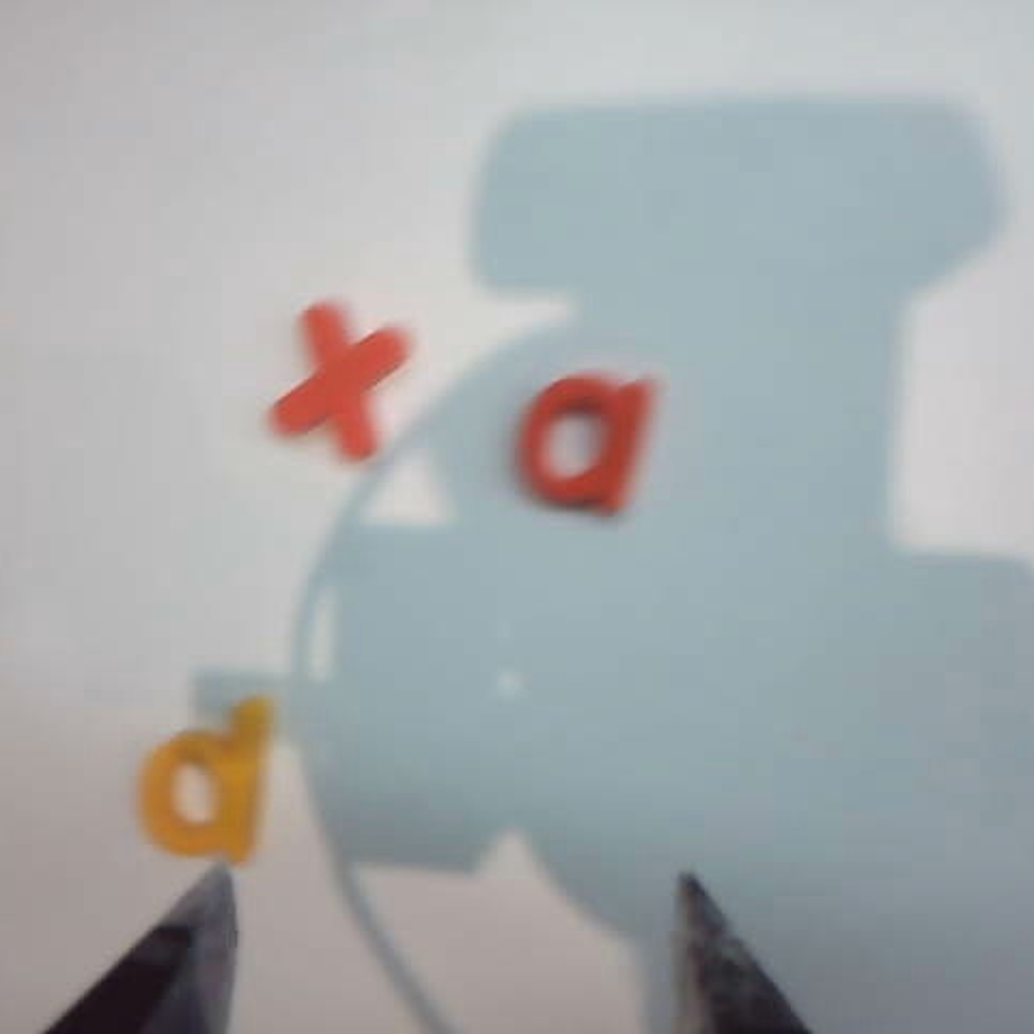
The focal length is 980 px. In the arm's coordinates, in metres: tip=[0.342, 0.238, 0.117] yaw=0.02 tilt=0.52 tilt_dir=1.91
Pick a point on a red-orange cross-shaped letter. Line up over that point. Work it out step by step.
Red-orange cross-shaped letter: at (332, 397)
Spot straight below the gripper: (583, 695)
Offset right in the picture ≈ -0.045 m
Offset up in the picture ≈ 0.053 m
Picture right, in the arm's axes = (cos(yaw), sin(yaw)) = (cos(0.02), sin(0.02)) = (1.000, 0.020)
Picture up, in the arm's axes = (-sin(yaw), cos(yaw)) = (-0.020, 1.000)
Move = offset right × picture right + offset up × picture up = -0.045 × (1.000, 0.020) + 0.053 × (-0.020, 1.000) = (-0.046, 0.052) m
New position = tip + move = (0.342, 0.238) + (-0.046, 0.052) = (0.296, 0.290) m
Distance to move = √((-0.046)² + 0.052²) = 0.069 m
Lined up before moving (within 0.02 m)? 0.069 ≥ 0.02, so no
